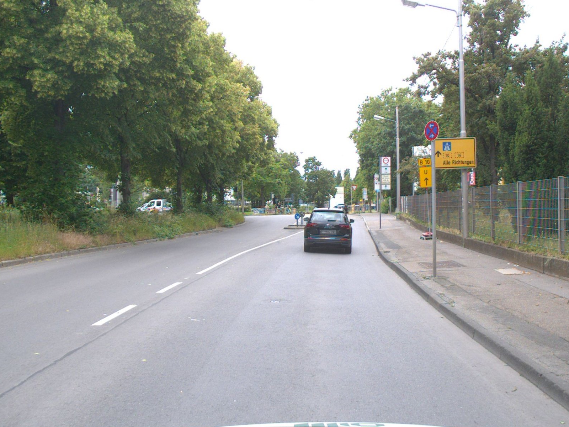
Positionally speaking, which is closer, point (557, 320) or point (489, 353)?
point (489, 353)

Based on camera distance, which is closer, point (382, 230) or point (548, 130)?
point (548, 130)

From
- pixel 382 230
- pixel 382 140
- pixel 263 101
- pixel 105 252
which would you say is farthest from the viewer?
pixel 382 140

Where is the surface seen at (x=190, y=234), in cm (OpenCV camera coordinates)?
(-517, 109, 3202)

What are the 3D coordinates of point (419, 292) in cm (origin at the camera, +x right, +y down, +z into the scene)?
(265, 147, 1116)

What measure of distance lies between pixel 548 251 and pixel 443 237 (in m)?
12.3

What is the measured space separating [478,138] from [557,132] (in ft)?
30.5

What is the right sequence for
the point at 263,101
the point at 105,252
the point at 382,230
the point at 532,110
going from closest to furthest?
1. the point at 532,110
2. the point at 105,252
3. the point at 382,230
4. the point at 263,101

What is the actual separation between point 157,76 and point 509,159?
12.3 m

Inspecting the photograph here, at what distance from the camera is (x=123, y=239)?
76.0 feet

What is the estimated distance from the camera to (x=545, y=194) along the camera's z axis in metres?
14.2

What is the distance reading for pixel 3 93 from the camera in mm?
18489

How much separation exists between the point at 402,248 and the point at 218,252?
6.93 m

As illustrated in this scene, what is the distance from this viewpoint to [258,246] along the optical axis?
24.0 m

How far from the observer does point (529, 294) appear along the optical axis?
9.35 meters

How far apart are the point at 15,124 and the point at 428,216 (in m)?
20.0

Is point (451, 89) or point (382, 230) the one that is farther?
point (382, 230)

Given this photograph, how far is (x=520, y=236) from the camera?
14249mm

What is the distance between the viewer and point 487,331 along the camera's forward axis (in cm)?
696

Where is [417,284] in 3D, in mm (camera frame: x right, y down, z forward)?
(2760, 1401, 11820)

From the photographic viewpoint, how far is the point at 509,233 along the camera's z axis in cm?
1507

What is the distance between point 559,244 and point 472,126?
38.0 feet

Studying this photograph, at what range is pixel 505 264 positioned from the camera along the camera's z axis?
536 inches
